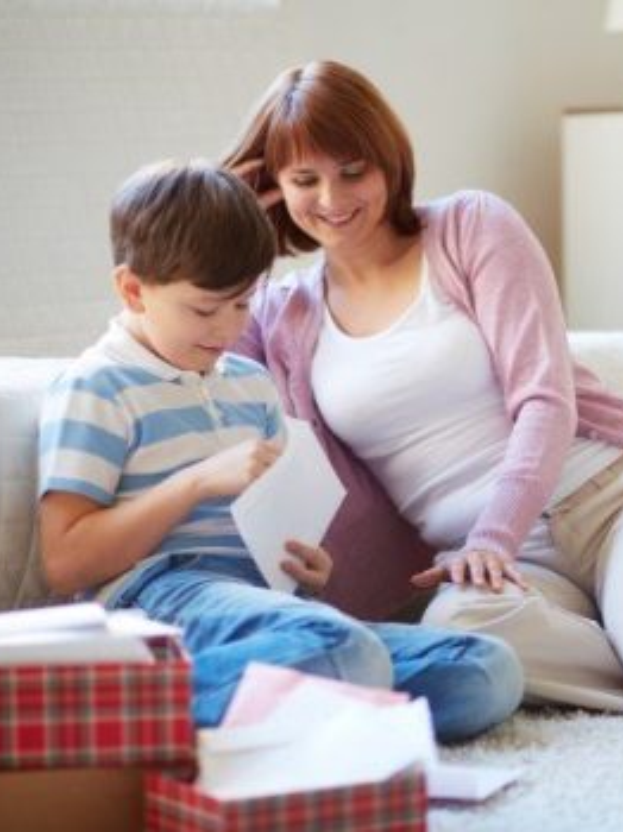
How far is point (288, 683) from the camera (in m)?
1.982
